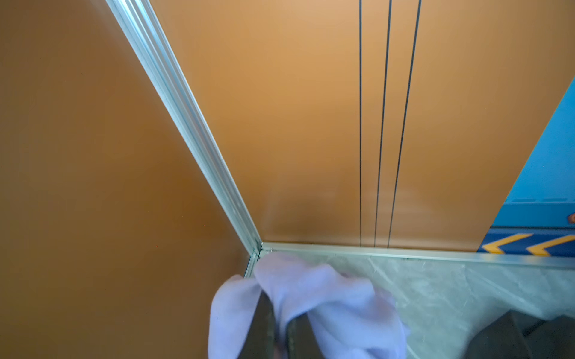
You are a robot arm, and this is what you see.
(1) Can you tell how far pixel (213, 225) is from the camera (inches)?
Solution: About 20.4 inches from the camera.
(2) Tell me whether pixel (49, 182) is closer to the camera than pixel (110, 90). Return a boolean.
Solution: true
(3) Distance of pixel (111, 188) from the lens (inches)?
Solution: Looks like 12.1 inches.
(4) What is the distance between the camera and pixel (114, 316) (inches)?
Solution: It's about 12.1 inches away.
(5) Give me the range from the camera to pixel (285, 39). (in inches)
Solution: 12.5 inches.
(6) Pixel (114, 316) and pixel (70, 14): distance (inches)?
Solution: roughly 15.8 inches
(7) Looking at this photo, what's the depth of pixel (70, 14) (inches)?
Solution: 10.2 inches or so.
